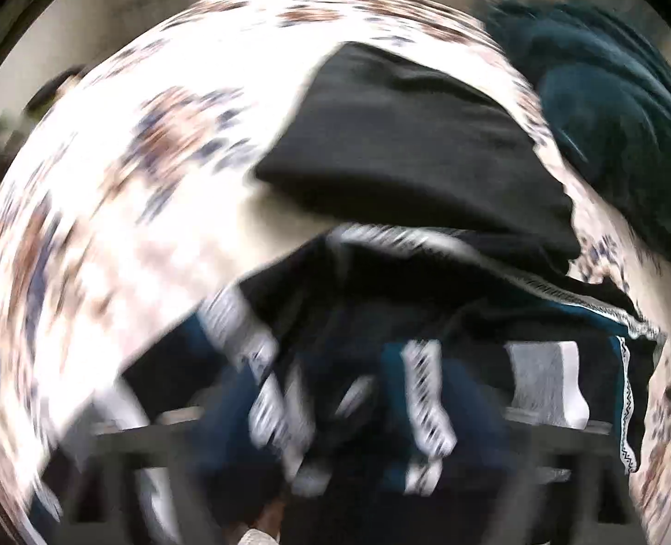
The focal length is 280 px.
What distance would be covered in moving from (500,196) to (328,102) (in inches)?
7.13

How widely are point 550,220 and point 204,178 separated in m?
0.34

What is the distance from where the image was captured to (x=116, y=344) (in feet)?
0.54

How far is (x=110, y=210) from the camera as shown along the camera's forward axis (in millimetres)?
205

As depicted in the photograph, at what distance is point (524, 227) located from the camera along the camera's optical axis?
0.688 feet

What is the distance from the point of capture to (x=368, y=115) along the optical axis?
23.0 centimetres

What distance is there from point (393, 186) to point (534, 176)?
18.6 centimetres

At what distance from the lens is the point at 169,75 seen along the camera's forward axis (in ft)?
1.01

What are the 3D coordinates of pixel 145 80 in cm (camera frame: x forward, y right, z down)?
(30.1, -31.1, -31.2)

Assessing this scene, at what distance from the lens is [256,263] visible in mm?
207

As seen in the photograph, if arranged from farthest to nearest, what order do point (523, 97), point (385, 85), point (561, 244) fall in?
point (523, 97)
point (385, 85)
point (561, 244)

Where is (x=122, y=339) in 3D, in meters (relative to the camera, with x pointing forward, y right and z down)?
(0.167, -0.164, 0.049)

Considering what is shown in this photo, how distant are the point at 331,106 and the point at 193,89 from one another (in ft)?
0.73

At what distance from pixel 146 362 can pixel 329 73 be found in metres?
0.31

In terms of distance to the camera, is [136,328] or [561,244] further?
[561,244]

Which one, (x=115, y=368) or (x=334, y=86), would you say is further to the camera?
(x=334, y=86)

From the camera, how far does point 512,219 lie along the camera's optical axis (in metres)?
0.21

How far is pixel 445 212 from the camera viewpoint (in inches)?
8.05

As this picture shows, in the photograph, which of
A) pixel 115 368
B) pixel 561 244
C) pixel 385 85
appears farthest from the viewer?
pixel 385 85

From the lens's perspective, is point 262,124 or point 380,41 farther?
point 380,41

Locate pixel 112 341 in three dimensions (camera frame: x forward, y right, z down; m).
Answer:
(0.164, -0.175, 0.052)

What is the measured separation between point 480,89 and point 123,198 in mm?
548

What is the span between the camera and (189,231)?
20.9cm
